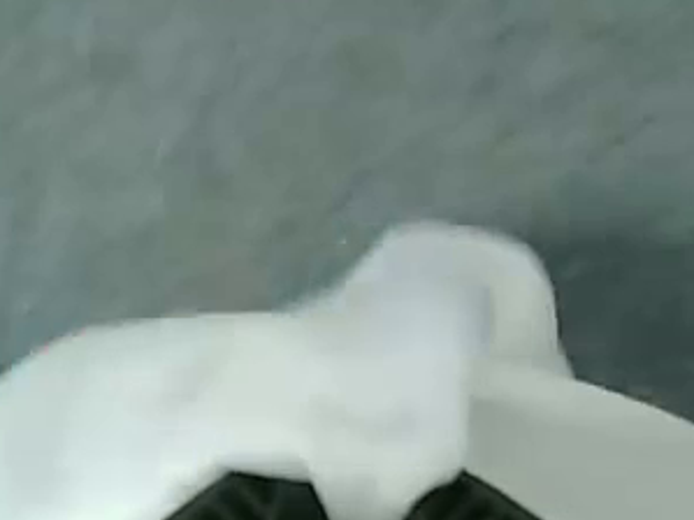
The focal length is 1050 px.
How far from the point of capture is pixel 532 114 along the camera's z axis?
1.173ft

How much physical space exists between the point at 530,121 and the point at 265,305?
11.0cm

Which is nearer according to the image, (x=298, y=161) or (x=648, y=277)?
(x=648, y=277)

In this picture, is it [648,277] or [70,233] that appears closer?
[648,277]

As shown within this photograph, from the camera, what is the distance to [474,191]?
0.351 metres

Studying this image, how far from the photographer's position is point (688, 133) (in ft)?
1.119

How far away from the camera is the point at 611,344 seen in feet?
1.049

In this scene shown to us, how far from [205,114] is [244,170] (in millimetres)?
30

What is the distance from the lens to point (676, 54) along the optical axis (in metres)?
0.353

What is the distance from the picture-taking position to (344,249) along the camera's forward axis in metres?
0.355

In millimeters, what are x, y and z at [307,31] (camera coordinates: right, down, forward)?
(-15, -85, 394)

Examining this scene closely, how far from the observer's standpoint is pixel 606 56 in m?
0.359

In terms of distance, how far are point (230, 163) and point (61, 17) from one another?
0.340 ft

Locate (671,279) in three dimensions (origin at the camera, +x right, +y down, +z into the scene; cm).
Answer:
(10.2, 0.6, 32.3)

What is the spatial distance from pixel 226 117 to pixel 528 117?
0.362ft

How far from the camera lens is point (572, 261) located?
1.094ft

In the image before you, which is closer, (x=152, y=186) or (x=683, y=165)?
(x=683, y=165)

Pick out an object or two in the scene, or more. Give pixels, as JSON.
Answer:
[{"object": "white shirt", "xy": [444, 354]}]
